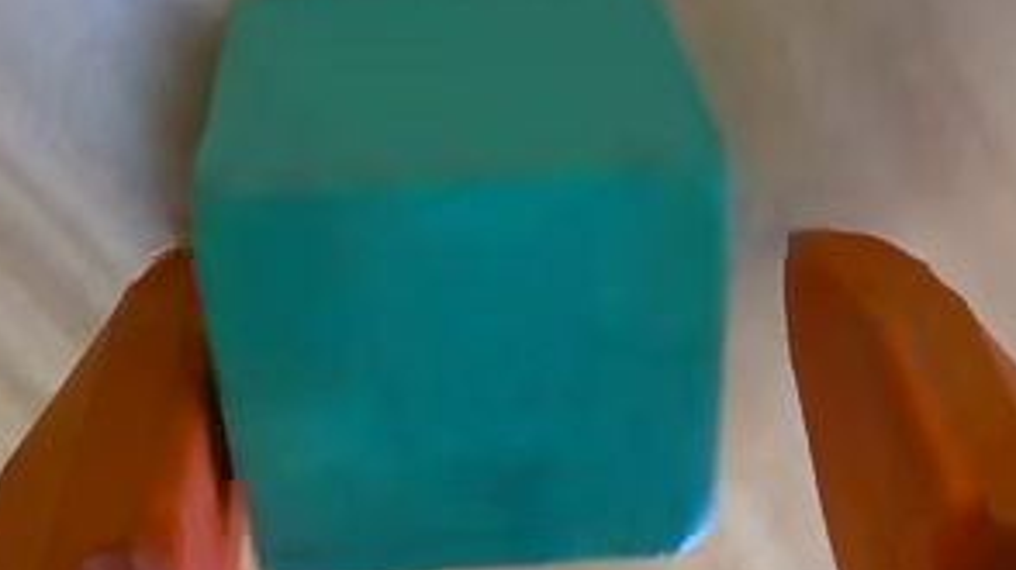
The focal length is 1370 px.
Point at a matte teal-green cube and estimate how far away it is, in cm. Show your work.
Pixel: (461, 171)
Opposite edges: (203, 288), (727, 251)
Span in the image = sqrt((727 - 203)**2 + (288 - 251)**2) = 525 px
Real span ~ 4.0 cm
Distance = focal length * real span / span in the image = 1370 * 4.0 / 525 = 10.4 cm
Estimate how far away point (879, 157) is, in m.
0.145
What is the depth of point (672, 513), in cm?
11.6
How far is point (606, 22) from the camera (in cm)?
11.9
